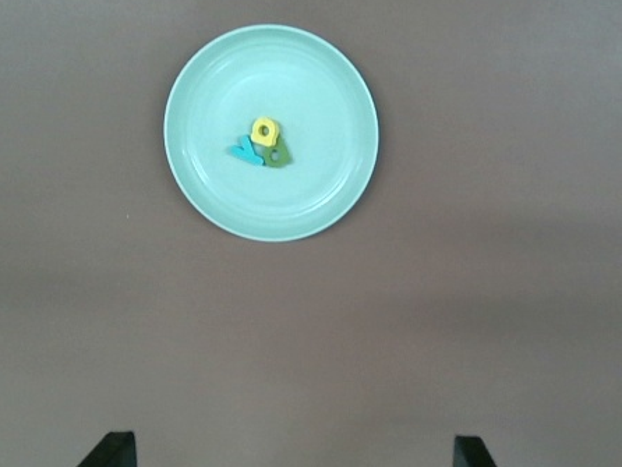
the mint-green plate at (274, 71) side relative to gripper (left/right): Left
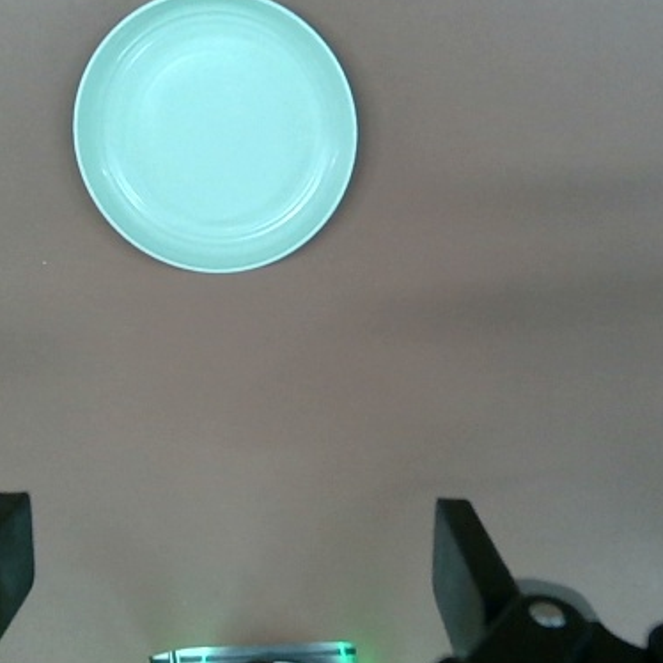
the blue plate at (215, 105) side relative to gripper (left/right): Left
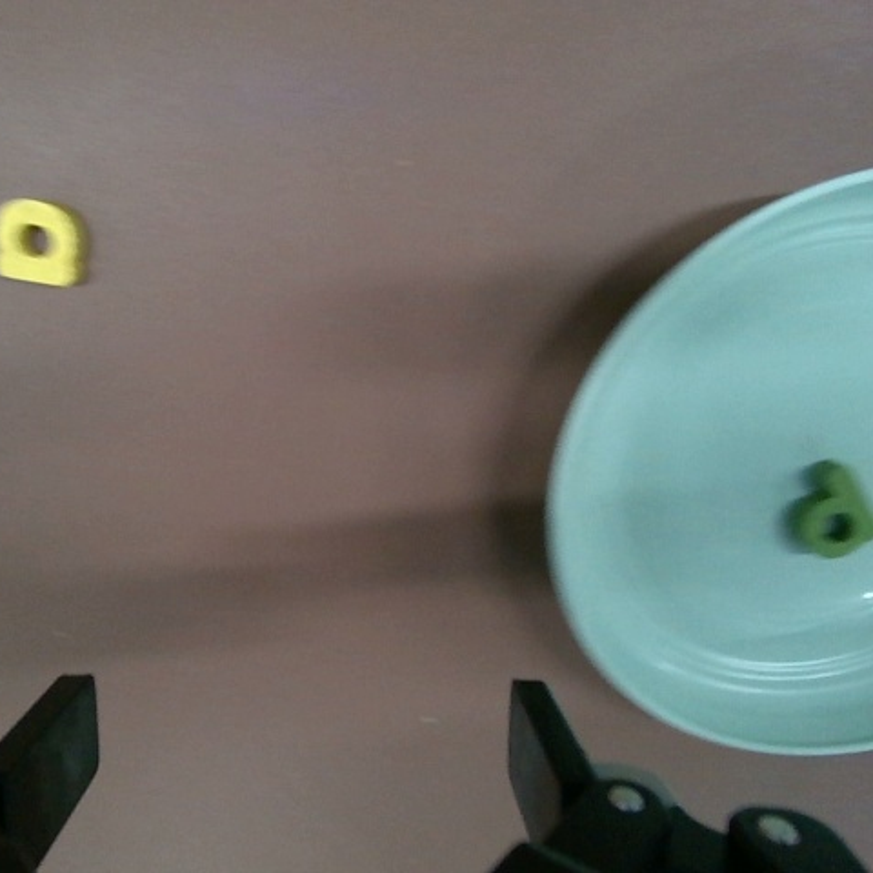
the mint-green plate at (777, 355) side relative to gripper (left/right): Right
